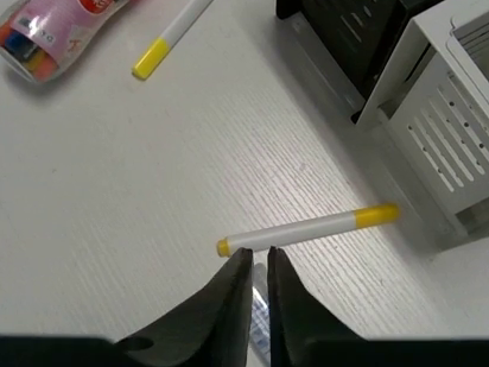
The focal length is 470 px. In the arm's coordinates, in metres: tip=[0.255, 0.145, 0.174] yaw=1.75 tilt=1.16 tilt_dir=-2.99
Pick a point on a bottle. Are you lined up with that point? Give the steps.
Bottle: pixel (49, 27)
Spot straight below the gripper: (256, 298)
Gap right in the picture ≈ -0.139 m
Gap up in the picture ≈ 0.169 m
Picture right, in the arm's axes = (cos(yaw), sin(yaw)) = (cos(1.75), sin(1.75)) = (-0.178, 0.984)
Picture up, in the arm's axes = (-sin(yaw), cos(yaw)) = (-0.984, -0.178)
Move = gap right × picture right + gap up × picture up = -0.139 × (-0.178, 0.984) + 0.169 × (-0.984, -0.178) = (-0.142, -0.167) m
Target = tip + move = (0.255, 0.145) + (-0.142, -0.167) = (0.113, -0.022) m
Distance to move = √((-0.142)² + (-0.167)²) = 0.219 m
Lined up (within 0.02 m)? 0.219 ≥ 0.02, so no
